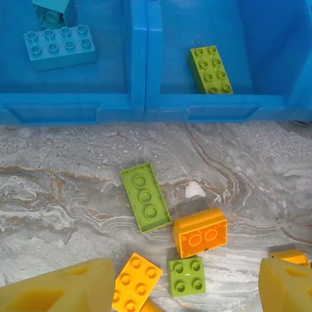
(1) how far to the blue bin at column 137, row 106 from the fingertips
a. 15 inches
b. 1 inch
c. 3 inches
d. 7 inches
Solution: d
